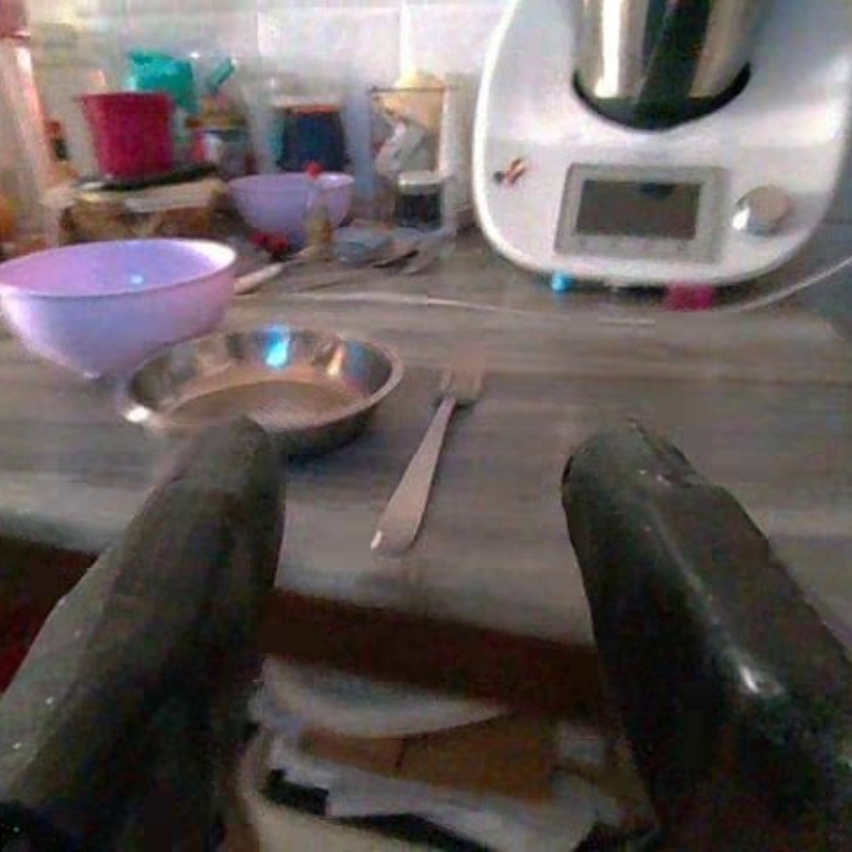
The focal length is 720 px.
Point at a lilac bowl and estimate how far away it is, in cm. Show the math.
Location: (93, 306)
Endpoints: (9, 325), (232, 281)
Apparent size = √((232 − 9)² + (325 − 281)²) = 227 px
True size ≈ 12.1 cm
Depth = focal length × true size / apparent size = 720 × 12.1 / 227 = 38.4 cm
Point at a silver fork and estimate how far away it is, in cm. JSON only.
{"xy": [400, 522], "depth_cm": 29.1}
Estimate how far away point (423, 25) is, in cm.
78.2
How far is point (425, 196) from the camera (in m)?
0.763
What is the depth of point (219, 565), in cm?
6.7
